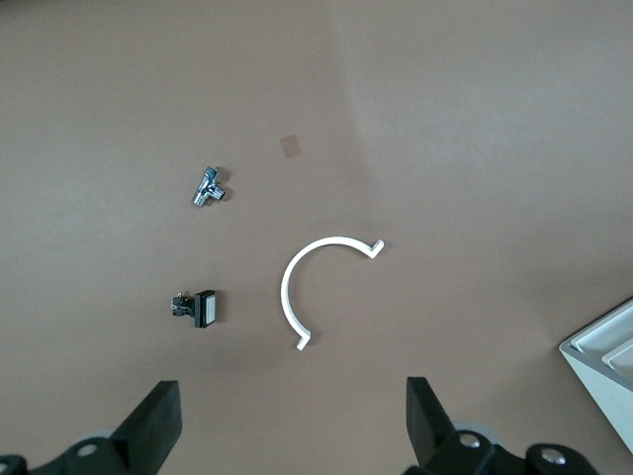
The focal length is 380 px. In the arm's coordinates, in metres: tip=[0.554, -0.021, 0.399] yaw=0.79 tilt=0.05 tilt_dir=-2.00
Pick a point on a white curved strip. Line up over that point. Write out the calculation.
White curved strip: pixel (372, 251)
Spot straight below the gripper: (324, 255)
Gap right in the image ≈ 0.069 m
Gap up in the image ≈ 0.007 m
Image right, in the arm's axes = (cos(yaw), sin(yaw)) = (cos(0.79), sin(0.79)) = (0.704, 0.710)
Image up, in the arm's axes = (-sin(yaw), cos(yaw)) = (-0.710, 0.704)
Move = gap right × image right + gap up × image up = 0.069 × (0.704, 0.710) + 0.007 × (-0.710, 0.704) = (0.044, 0.054) m
New position = tip + move = (0.554, -0.021) + (0.044, 0.054) = (0.598, 0.033) m
Length of the move = √(0.044² + 0.054²) = 0.070 m
Lined up to begin with (within 0.02 m)? 0.070 ≥ 0.02, so no
